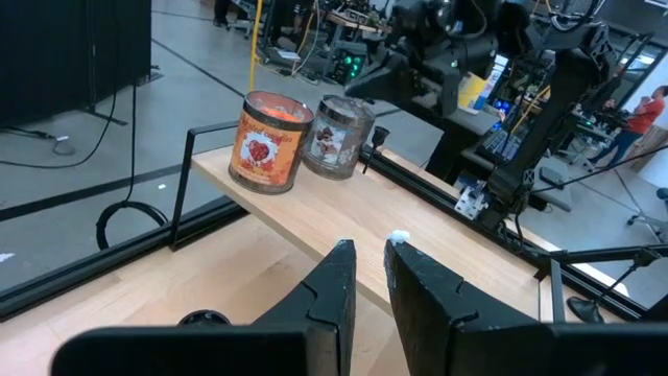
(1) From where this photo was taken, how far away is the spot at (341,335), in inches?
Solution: 2.4 inches
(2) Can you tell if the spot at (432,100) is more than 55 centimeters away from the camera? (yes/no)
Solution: no
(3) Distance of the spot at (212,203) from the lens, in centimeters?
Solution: 52.7 centimeters
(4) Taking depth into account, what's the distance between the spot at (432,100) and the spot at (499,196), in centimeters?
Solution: 49.0 centimeters
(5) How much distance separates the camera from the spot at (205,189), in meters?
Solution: 1.927 meters
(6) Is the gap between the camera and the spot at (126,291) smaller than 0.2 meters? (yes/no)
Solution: no
